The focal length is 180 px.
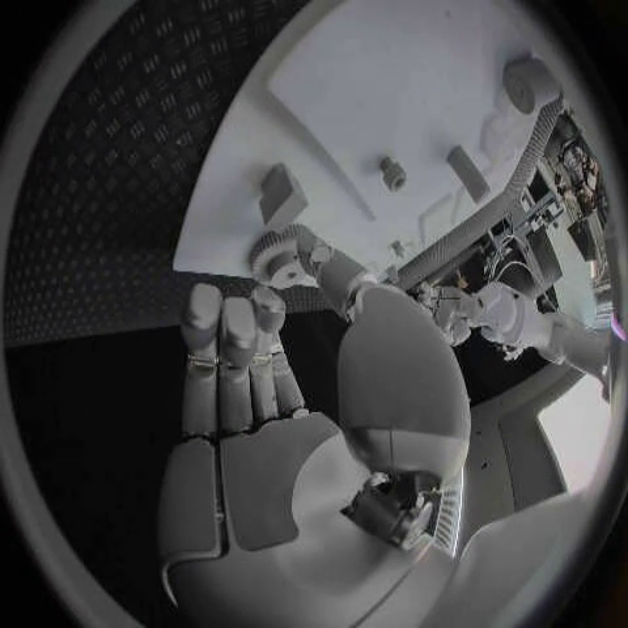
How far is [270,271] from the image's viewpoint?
0.444 feet

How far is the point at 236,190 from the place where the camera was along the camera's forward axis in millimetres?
85

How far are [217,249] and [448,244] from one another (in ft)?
1.70

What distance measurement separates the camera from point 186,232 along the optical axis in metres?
0.09

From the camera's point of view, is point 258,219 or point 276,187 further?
point 258,219

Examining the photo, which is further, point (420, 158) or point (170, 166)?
point (420, 158)

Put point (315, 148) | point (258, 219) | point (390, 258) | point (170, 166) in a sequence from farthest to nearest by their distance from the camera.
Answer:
point (390, 258) > point (258, 219) > point (315, 148) > point (170, 166)

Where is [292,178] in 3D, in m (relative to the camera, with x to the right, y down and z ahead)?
(-0.008, -0.055, 0.080)

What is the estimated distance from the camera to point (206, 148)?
2.38 inches

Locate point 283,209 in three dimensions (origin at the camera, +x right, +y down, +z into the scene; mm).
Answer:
(-12, -39, 77)

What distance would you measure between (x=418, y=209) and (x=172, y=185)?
22.9cm

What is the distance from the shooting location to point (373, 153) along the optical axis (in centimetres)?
7.9

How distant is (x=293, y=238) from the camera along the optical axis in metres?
0.12

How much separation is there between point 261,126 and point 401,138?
0.08 metres

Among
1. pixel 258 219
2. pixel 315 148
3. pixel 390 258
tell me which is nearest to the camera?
pixel 315 148

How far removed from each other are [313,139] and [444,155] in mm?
104

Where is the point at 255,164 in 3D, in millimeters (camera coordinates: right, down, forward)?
(-27, -62, 76)

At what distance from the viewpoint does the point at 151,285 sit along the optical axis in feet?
0.36

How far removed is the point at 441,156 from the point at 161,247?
0.685 feet

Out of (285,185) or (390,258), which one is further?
(390,258)

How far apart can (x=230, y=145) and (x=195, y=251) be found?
0.224ft

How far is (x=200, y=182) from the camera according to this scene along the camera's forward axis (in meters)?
0.07

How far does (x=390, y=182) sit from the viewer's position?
0.08 metres
